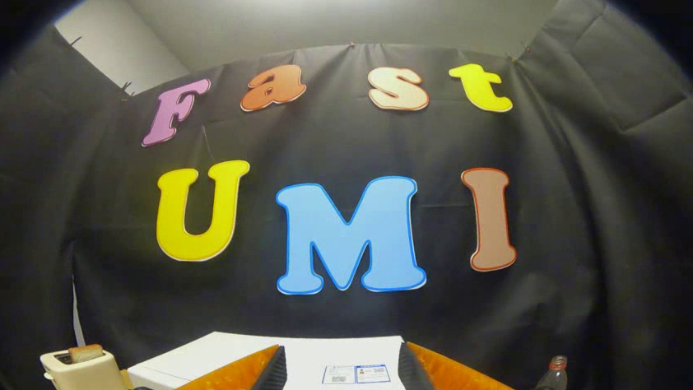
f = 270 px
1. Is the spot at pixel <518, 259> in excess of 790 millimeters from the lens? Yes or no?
No.
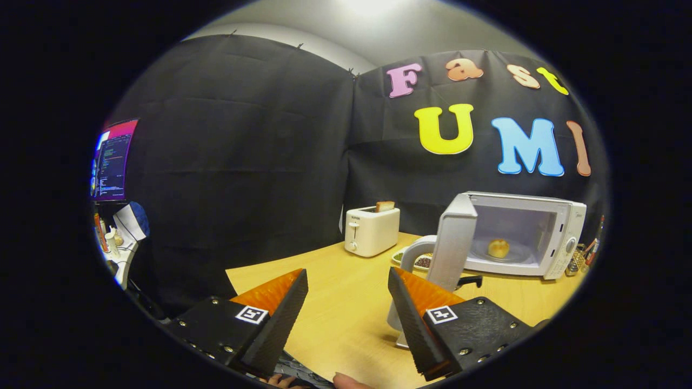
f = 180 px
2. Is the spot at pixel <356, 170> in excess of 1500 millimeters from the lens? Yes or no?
No.
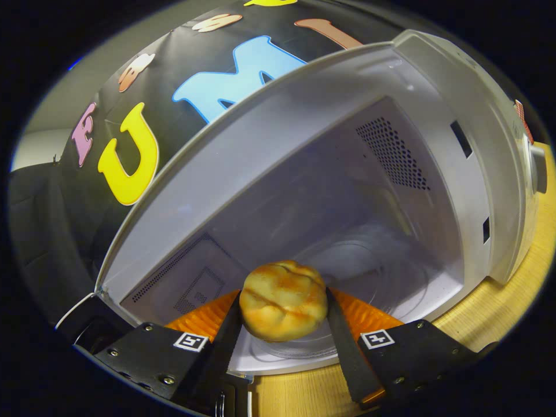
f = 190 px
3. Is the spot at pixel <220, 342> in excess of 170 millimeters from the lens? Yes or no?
No.
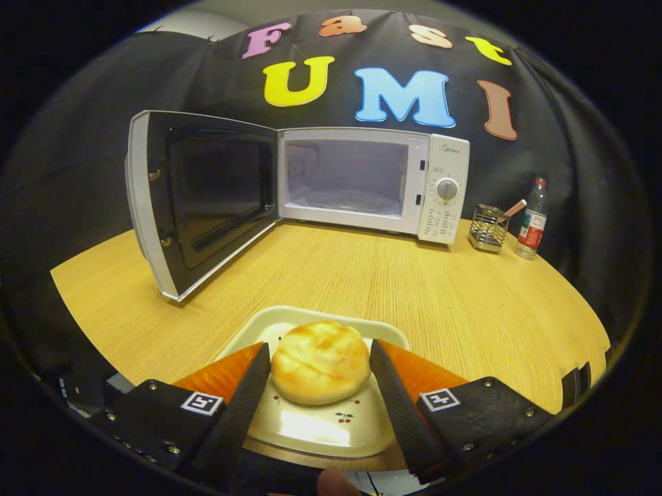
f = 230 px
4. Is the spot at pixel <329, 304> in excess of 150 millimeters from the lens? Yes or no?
Yes.
